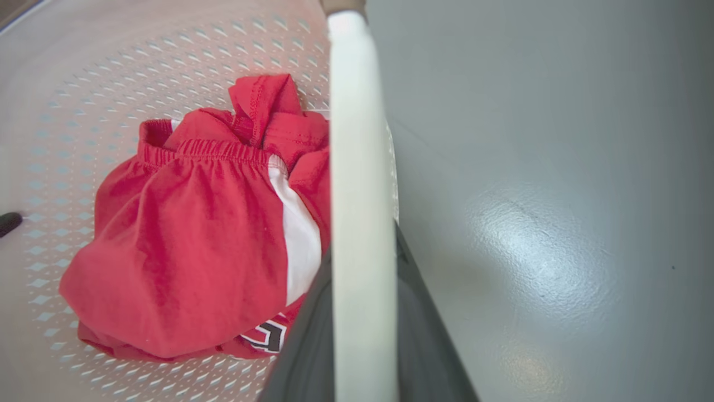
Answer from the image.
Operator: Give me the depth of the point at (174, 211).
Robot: From the lens, the point at (174, 211) is about 158 millimeters away.
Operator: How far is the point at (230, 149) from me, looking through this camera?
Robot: The z-distance from the camera to the point at (230, 149) is 165 millimeters.
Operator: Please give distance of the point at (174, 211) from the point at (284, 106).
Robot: The point at (284, 106) lies at a distance from the point at (174, 211) of about 90 millimeters.
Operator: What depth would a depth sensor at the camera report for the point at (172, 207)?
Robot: The camera depth at the point at (172, 207) is 159 millimeters.
